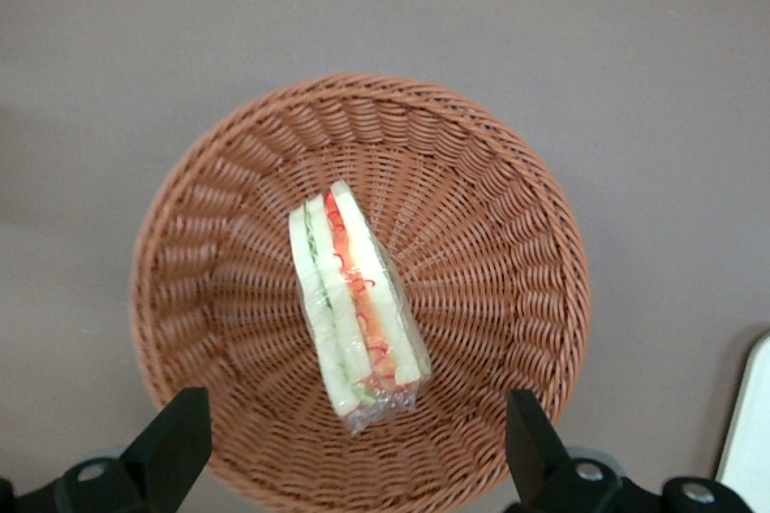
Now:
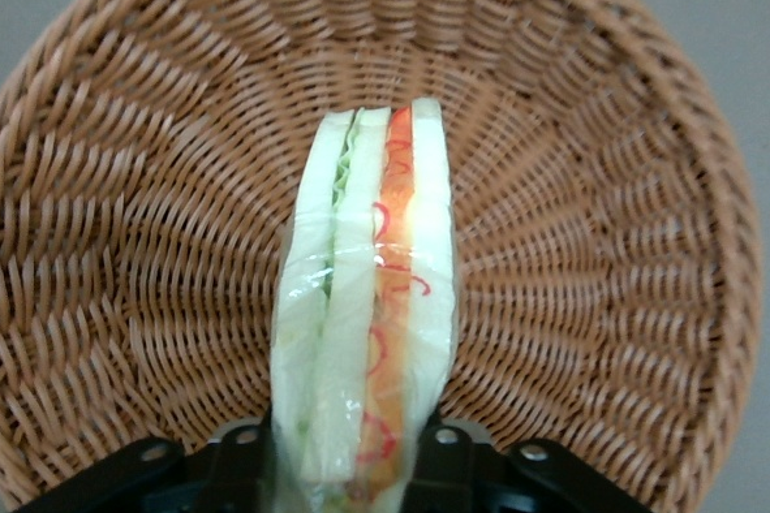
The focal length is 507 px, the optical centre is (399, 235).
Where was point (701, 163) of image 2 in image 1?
[527, 181]
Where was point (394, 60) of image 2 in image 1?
[346, 155]
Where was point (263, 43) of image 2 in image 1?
[268, 165]
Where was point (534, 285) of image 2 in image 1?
[461, 269]
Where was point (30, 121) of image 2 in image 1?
[158, 245]
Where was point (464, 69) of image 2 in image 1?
[389, 149]
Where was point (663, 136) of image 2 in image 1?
[505, 168]
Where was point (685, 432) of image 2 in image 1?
[561, 335]
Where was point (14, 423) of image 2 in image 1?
hidden
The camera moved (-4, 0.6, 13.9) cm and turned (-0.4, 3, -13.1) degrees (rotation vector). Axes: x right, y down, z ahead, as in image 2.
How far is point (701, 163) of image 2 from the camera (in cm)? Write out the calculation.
Same point in image 1: (527, 181)
Lens distortion: small
Without the rotation = (527, 181) rotated by (0.4, -3, 13.1) degrees = (509, 205)
Disparity in x = 509 - 701 = -192 px
Pixels from centre = 509 - 399 = 110 px
Depth = (focal length × move right - pixels from centre × move ahead) / disparity = (507 × (-4) - 110 × 13.9) / (-192) = (-2028 - 1529) / (-192) = -3557 / (-192) = 18.5 cm
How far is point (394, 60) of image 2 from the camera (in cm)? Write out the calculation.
Same point in image 1: (346, 155)
Lens distortion: small
Without the rotation = (346, 155) rotated by (0.4, -3, 13.1) degrees = (339, 138)
Disparity in y = 138 - 60 = 78 px
Pixels from centre = 138 - 235 = -97 px
Depth = (focal length × move down - pixels from centre × move ahead) / disparity = (507 × 0.6 - (-97) × 13.9) / 78 = (304.2 - (-1348.3)) / 78 = 1652.5 / 78 = 21.2 cm
